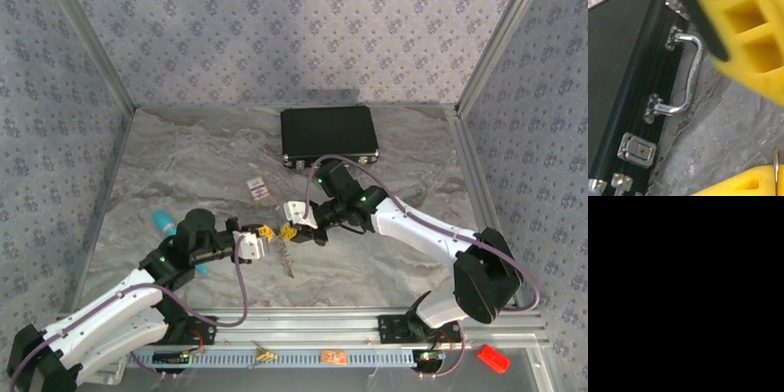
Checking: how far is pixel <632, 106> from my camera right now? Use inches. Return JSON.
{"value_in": 17.0}
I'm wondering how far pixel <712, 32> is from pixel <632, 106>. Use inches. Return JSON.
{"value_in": 13.1}
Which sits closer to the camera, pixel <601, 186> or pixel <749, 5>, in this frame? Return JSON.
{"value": "pixel <749, 5>"}
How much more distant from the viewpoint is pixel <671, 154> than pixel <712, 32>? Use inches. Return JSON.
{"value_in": 12.7}
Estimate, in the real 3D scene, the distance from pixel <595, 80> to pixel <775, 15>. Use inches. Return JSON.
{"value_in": 16.3}
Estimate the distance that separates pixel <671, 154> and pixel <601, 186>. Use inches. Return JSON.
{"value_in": 2.9}
